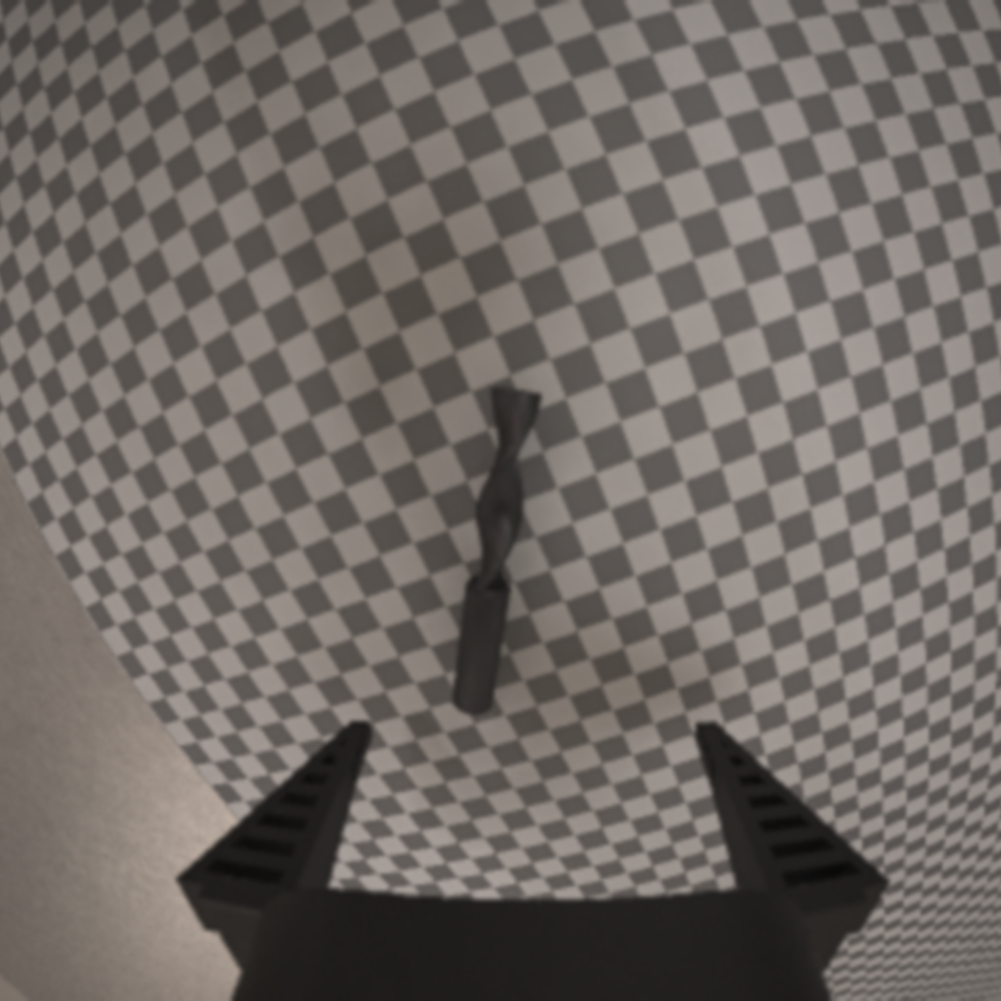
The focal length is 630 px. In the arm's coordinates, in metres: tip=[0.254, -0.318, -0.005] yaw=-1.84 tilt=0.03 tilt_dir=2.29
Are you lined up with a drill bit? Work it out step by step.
Drill bit: at (496, 546)
Spot straight below the gripper: (535, 674)
Gap right in the picture ≈ -0.008 m
Gap up in the picture ≈ 0.037 m
Picture right, in the arm's axes = (cos(yaw), sin(yaw)) = (cos(-1.84), sin(-1.84)) = (-0.266, -0.964)
Picture up, in the arm's axes = (-sin(yaw), cos(yaw)) = (0.964, -0.266)
Move = gap right × picture right + gap up × picture up = -0.008 × (-0.266, -0.964) + 0.037 × (0.964, -0.266) = (0.038, -0.002) m
New position = tip + move = (0.254, -0.318) + (0.038, -0.002) = (0.292, -0.320) m
Distance to move = √(0.038² + (-0.002)²) = 0.038 m
Lined up (within 0.02 m)? 0.038 ≥ 0.02, so no
